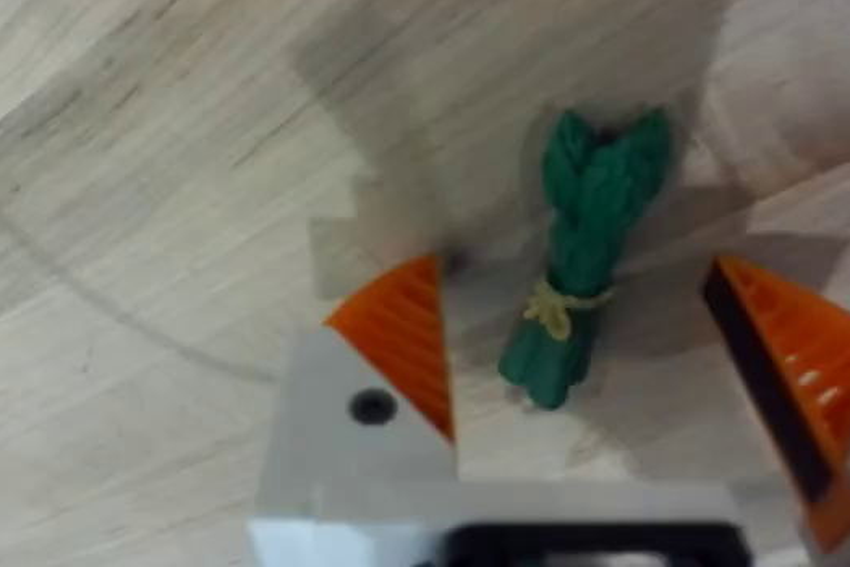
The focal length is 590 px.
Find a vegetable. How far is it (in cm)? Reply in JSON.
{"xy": [582, 258], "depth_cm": 17.4}
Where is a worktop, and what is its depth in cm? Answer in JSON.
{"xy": [114, 227], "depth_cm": 19.7}
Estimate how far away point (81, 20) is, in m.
0.17
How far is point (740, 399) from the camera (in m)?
0.23
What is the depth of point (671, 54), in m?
0.17
